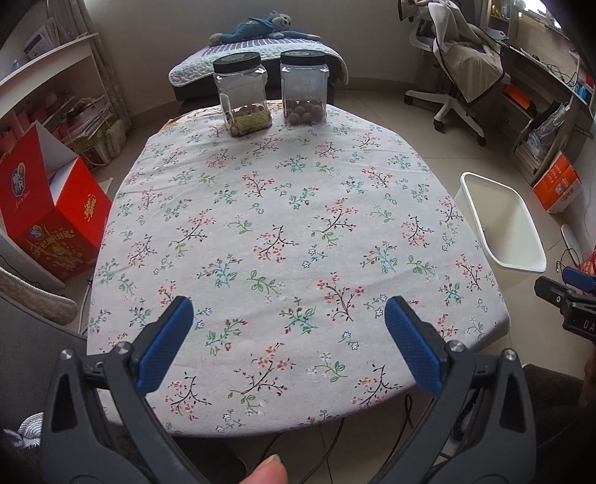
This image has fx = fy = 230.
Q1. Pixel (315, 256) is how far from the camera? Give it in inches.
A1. Roughly 10.9 in

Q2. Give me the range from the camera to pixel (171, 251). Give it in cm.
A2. Roughly 29.0 cm

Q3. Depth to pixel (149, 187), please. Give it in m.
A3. Roughly 0.369 m

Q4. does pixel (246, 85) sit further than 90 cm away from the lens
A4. No

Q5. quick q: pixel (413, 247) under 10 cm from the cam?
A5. No

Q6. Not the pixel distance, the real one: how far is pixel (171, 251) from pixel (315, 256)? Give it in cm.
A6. Roughly 19.6 cm

